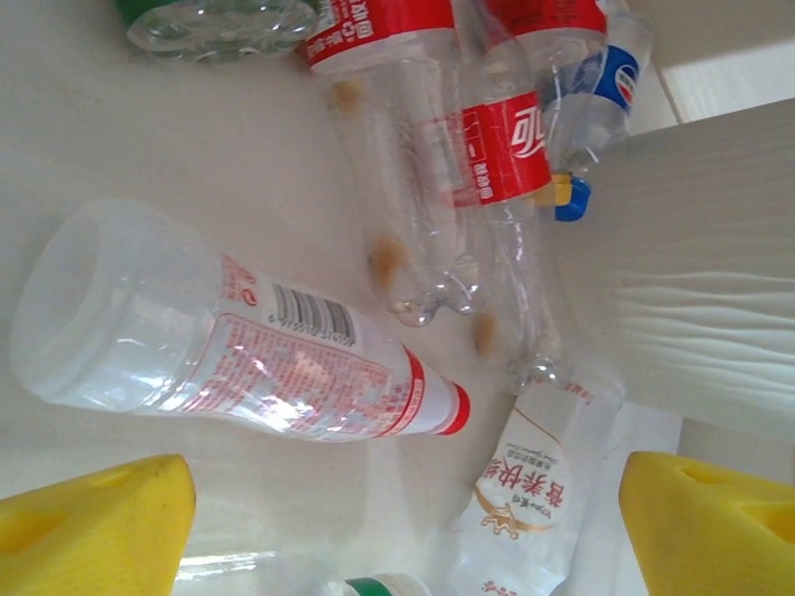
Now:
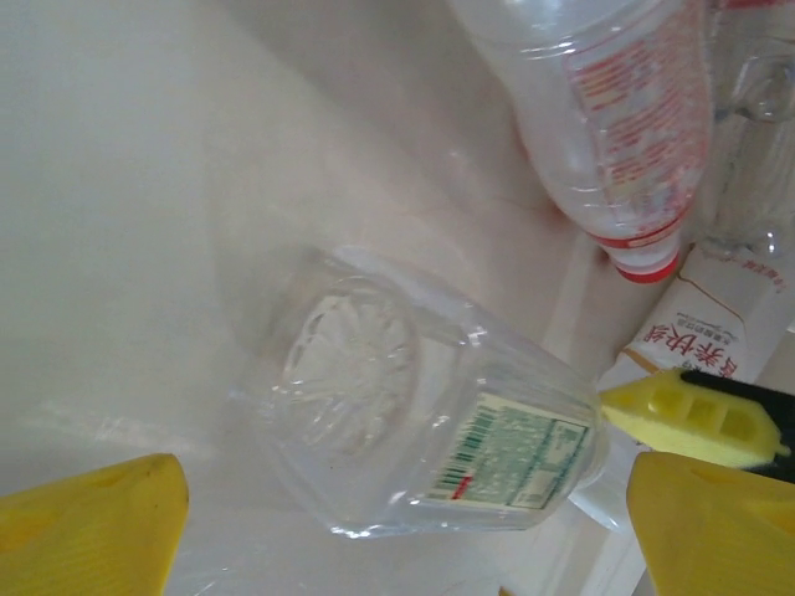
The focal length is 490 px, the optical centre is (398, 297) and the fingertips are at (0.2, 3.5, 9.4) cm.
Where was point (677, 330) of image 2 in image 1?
[507, 462]
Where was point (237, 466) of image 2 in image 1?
out of view
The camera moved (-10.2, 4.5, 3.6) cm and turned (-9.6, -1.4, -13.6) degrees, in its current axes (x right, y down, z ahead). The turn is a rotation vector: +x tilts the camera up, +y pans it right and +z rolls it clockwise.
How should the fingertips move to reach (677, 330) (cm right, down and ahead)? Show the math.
Match in image 1: (507, 462)
Lens distortion: small
Without the rotation = (507, 462) rotated by (9.6, 1.4, 13.6) degrees = (484, 397)
Shift in x = 484 - 677 = -193 px
Pixels from centre = 484 - 398 = 86 px
Depth = (focal length * move right - pixels from centre * move ahead) / shift = (490 * (-10.2) - 86 * 3.6) / (-193) = (-4998 - 309.6) / (-193) = -5307.6 / (-193) = 27.5 cm
Right of the camera = (x - centre x) * depth / focal length = (677 - 398) * 27.5 / 490 = 15.7 cm
Down from the camera = (y - centre y) * depth / focal length = (330 - 297) * 27.5 / 490 = 1.9 cm
From the fingertips = (right, down, depth) - fingertips = (15.7, 1.9, 27.5) - (0.2, 3.5, 9.4) = (15.5, -1.6, 18.1) cm
Is that point where the fingertips would close? no
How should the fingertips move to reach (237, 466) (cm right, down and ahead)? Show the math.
Match in image 1: out of view, so can't triangulate
Depth by eye ≈ 13.9 cm
Right of the camera = (x - centre x) * depth / focal length = (237 - 398) * 13.9 / 490 = -4.6 cm
Down from the camera = (y - centre y) * depth / focal length = (466 - 297) * 13.9 / 490 = 4.8 cm
From the fingertips = (right, down, depth) - fingertips = (-4.6, 4.8, 13.9) - (0.2, 3.5, 9.4) = (-4.8, 1.3, 4.5) cm
Is that point where the fingertips would close? no
